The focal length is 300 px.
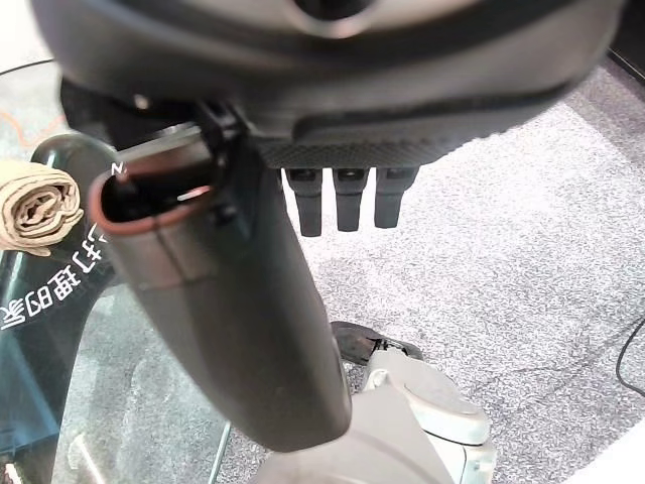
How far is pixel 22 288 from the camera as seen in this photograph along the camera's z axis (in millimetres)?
311

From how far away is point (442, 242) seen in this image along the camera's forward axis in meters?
0.60

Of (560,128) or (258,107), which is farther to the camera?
(560,128)

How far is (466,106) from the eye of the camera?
52 millimetres

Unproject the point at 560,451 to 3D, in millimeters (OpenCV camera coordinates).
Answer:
(409, 339, 512)

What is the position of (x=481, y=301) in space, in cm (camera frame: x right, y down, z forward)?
(30.1, 9.4, 57.1)

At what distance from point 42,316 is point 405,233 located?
555mm

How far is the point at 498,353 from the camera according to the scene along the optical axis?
21.77 inches

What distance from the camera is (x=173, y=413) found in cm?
58.0

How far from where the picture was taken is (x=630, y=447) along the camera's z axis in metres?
0.50

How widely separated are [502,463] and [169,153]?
2.260 ft

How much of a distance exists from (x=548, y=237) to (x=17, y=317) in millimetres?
791

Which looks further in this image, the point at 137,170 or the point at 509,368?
the point at 509,368

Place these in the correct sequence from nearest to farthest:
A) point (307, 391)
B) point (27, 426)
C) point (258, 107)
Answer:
point (258, 107) < point (307, 391) < point (27, 426)

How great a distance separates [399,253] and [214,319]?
572 mm

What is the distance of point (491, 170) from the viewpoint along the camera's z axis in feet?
2.02

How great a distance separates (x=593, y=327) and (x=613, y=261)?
5.03 inches

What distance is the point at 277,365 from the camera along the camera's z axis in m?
0.07

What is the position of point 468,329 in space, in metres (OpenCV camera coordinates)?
(0.273, 0.143, 0.565)

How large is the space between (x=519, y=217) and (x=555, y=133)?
0.20m

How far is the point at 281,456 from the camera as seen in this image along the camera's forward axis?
0.17 meters

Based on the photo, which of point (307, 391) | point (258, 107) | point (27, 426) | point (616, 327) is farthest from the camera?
point (616, 327)
